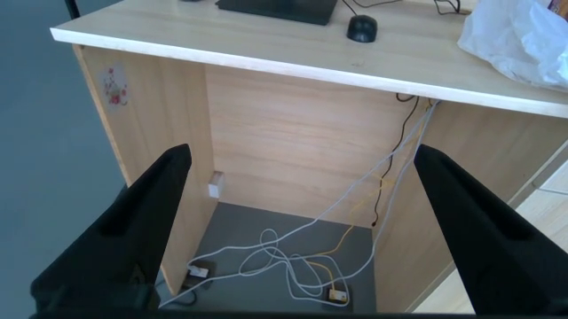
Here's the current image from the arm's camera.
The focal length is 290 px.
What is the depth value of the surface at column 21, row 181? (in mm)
1433mm
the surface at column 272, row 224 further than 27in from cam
yes
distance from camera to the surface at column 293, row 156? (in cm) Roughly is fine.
115cm
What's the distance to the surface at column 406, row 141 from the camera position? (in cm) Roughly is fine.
100cm
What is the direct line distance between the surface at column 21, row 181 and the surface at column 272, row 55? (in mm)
1658mm
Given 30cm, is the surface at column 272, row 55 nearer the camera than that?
no
